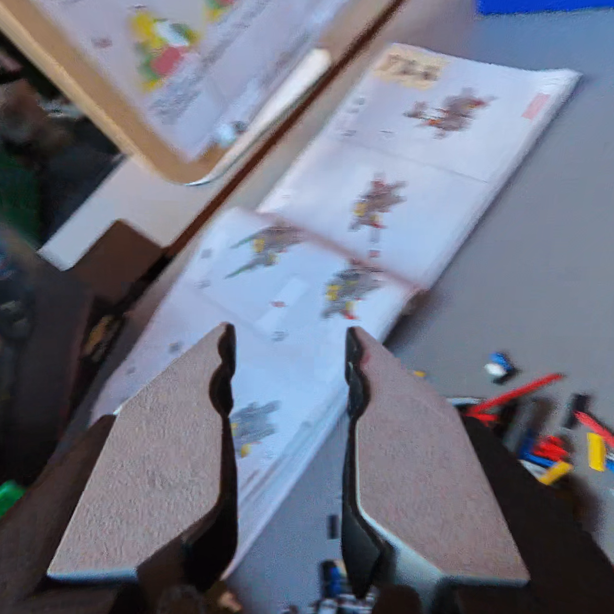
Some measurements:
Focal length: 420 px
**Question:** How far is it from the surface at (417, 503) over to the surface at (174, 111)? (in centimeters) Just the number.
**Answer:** 39.4

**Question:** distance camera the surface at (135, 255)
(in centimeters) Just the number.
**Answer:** 47.0

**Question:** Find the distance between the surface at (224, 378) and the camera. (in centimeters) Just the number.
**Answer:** 10.5

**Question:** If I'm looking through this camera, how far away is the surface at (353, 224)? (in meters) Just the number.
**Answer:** 0.408

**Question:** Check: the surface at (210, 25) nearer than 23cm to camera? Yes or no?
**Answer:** no

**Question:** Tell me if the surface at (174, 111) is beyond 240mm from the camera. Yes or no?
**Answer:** yes

